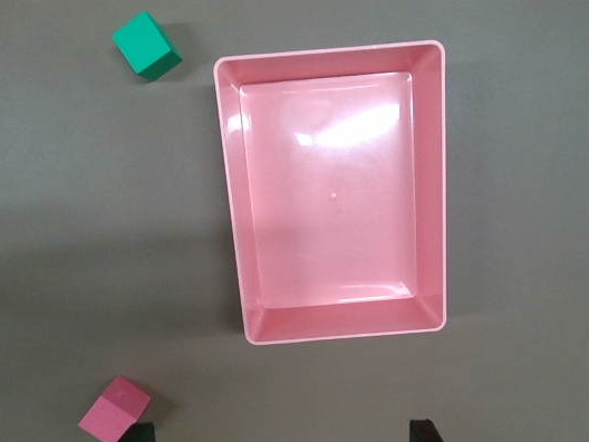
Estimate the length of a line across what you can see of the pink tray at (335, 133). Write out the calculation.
Real size: about 32.1 cm
Edge pixels: (328, 50), (350, 336)
Size in the image = sqrt((350 - 328)^2 + (336 - 50)^2) = 287 px
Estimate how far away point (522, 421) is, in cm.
65.3
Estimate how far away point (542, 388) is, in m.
0.640
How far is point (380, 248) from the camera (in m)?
0.588
